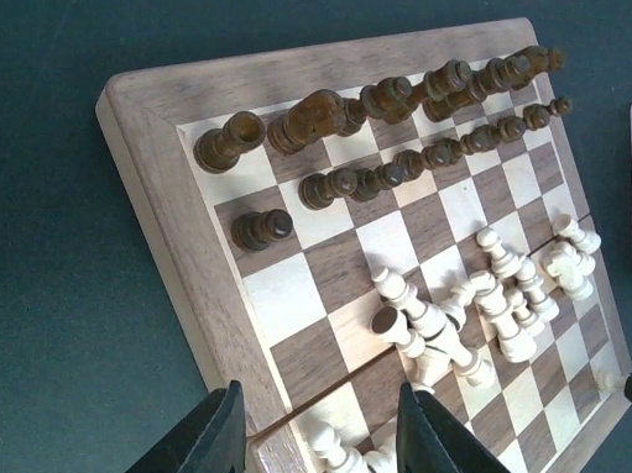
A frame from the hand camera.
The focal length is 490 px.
Input: Tell me how far into the scene the spot at pixel 57,183 sits, measured from the camera. In cm, please. Roughly is fine.
Output: 18 centimetres
Input: Would the spot at pixel 490,327 be farther from the viewpoint than the spot at pixel 160,33? Reply YES or NO.
Output: YES
Input: What's the range from the camera to the spot at pixel 188,4 in cm? Roughly is fine.
Output: 22 centimetres
